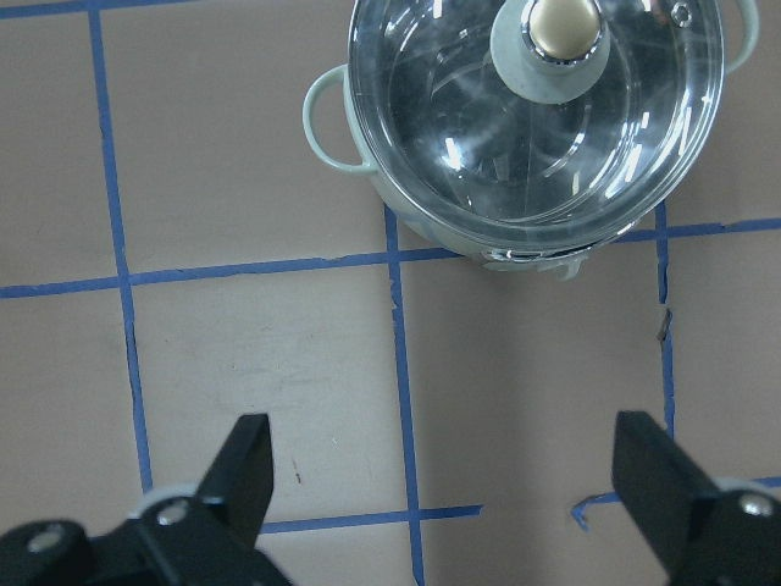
In the pointing direction, the distance still to close between the jaws and the pot at x=537, y=122 is 0.326 meters.
As shown by the wrist cam, the gripper reaches the pot at x=537, y=122 in aim by moving up.
The side-to-side move that centers the gripper on the pot at x=537, y=122 is 0.090 meters to the right.
